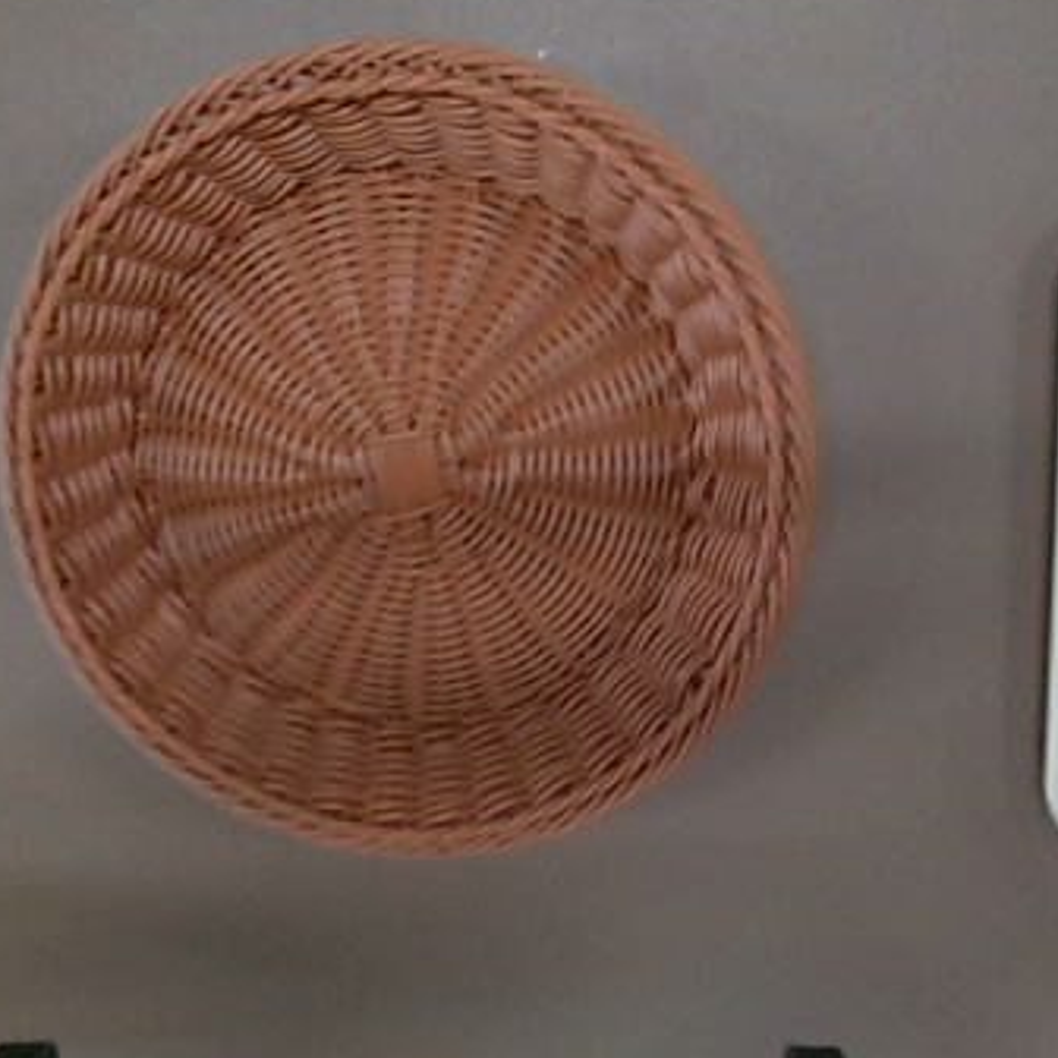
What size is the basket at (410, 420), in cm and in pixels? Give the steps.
Physical size ≈ 28.7 cm
Opposite edges: (406, 42), (406, 851)
Size in pixels = 851 − 42 = 809 px
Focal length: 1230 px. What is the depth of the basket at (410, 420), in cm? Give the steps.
Distance from the camera = focal length × physical size / size in pixels = 1230 × 28.7 / 809 = 43.6 cm
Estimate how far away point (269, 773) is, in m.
0.49
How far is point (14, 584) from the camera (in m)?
0.51
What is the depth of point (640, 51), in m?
0.43
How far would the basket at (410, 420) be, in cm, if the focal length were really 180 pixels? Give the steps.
Distance from the camera = focal length × physical size / size in pixels = 180 × 28.7 / 809 = 6.4 cm
